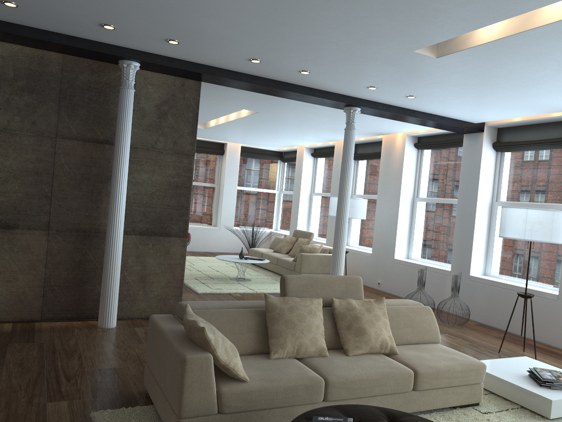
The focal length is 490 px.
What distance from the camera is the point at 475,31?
413 cm

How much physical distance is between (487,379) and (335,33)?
3320 mm

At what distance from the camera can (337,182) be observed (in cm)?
1107

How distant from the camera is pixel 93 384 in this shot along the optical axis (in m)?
3.76

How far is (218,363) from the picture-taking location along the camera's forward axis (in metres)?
2.99

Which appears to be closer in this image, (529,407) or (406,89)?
(529,407)

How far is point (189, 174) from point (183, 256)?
3.28 feet

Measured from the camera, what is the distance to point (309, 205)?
1273 centimetres

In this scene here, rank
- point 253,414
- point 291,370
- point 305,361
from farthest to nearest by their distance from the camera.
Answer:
point 305,361 → point 291,370 → point 253,414

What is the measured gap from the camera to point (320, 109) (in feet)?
24.3

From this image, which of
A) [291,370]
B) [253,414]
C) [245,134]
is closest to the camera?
[253,414]

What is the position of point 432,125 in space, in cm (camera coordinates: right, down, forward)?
(229, -129, 735)

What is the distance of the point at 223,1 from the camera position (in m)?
3.66

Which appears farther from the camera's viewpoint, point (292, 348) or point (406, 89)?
point (406, 89)

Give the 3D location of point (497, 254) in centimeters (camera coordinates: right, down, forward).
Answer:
(334, 67, 751)

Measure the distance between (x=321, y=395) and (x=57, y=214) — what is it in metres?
3.58

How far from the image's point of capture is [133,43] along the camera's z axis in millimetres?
4920

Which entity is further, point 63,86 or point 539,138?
point 539,138

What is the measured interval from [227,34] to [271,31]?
444mm

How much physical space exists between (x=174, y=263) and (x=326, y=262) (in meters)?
4.28

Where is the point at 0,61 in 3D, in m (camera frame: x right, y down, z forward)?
(-2.87, -1.53, 4.97)

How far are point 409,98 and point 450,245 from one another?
327 centimetres

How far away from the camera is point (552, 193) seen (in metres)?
6.81
